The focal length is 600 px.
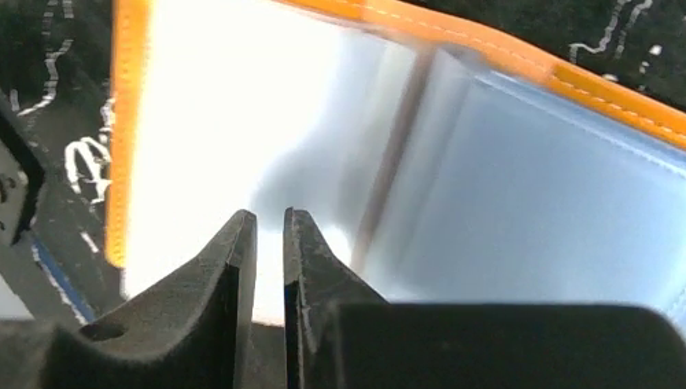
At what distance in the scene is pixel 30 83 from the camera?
0.24 meters

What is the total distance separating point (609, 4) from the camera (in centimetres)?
11.1

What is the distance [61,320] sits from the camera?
1.019 feet

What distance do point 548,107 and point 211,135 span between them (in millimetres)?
82

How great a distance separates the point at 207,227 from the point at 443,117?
0.257 feet

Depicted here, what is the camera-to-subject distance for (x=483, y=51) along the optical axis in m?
0.12

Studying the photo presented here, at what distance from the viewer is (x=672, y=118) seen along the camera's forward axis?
111mm

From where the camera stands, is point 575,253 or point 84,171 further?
point 84,171

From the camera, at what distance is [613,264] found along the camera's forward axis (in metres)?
0.12

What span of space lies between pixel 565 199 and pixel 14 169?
245mm

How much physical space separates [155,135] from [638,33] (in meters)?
0.12

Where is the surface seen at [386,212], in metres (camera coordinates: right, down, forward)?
(0.010, 0.004, 0.142)

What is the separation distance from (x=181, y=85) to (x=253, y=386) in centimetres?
12.9

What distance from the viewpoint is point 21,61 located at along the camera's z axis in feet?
0.77

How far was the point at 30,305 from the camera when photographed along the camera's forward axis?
1.075 feet

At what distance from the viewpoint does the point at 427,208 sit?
0.14 metres

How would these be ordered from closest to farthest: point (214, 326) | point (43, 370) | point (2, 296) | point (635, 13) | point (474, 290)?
point (43, 370), point (214, 326), point (635, 13), point (474, 290), point (2, 296)

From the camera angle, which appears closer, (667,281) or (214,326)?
(214,326)

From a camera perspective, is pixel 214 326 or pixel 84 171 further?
pixel 84 171

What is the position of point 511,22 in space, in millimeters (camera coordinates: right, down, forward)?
(34, -35, 122)

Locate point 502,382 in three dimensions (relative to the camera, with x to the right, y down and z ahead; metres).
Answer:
(0.008, 0.010, 0.032)

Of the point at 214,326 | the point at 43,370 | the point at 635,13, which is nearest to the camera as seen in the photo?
the point at 43,370
